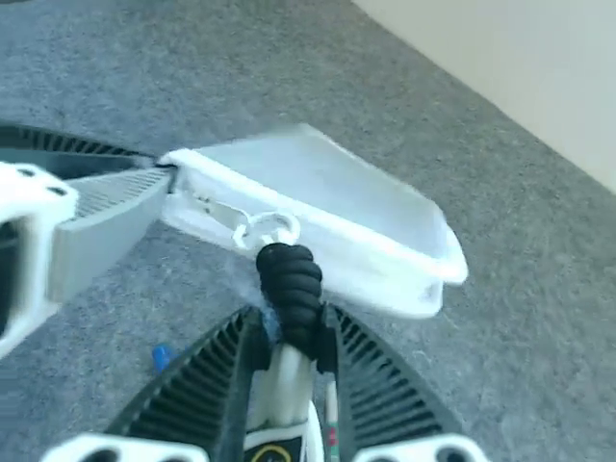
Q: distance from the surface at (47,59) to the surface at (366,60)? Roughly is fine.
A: It comes to 35 centimeters.
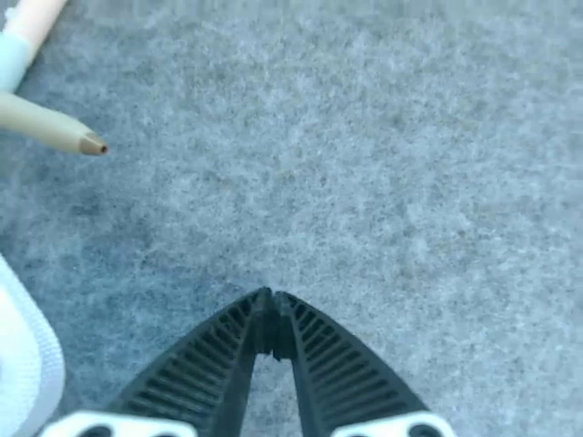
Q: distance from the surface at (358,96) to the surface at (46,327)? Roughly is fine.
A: It comes to 12 centimeters.
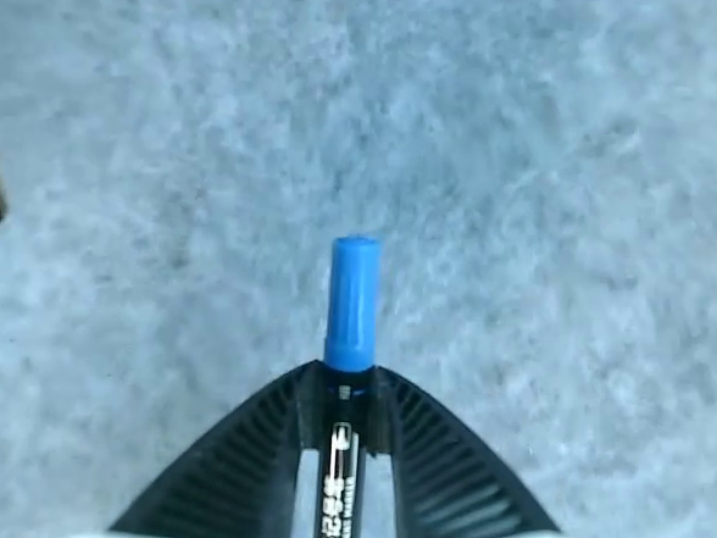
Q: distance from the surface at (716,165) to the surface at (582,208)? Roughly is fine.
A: It comes to 4 centimeters.
